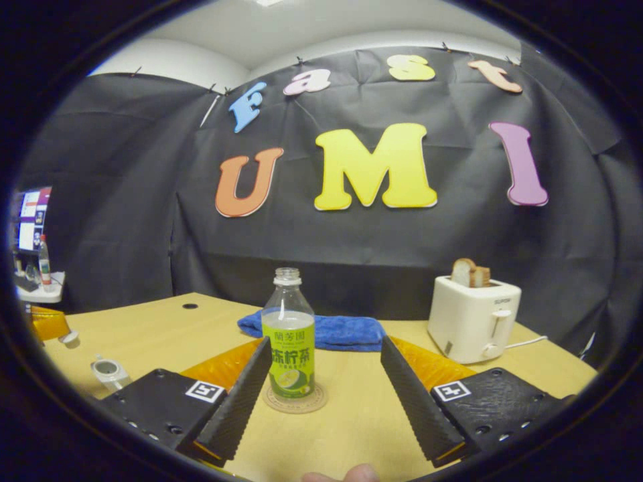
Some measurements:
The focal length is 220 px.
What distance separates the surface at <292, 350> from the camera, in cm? Approximately 19.9 centimetres
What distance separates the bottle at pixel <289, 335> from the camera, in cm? Approximately 19.7 centimetres
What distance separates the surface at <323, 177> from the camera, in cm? Approximately 69.1 centimetres
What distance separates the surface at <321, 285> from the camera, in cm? Approximately 67.1 centimetres
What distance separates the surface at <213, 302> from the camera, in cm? Approximately 68.9 centimetres
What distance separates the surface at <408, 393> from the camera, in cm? Approximately 7.1 centimetres
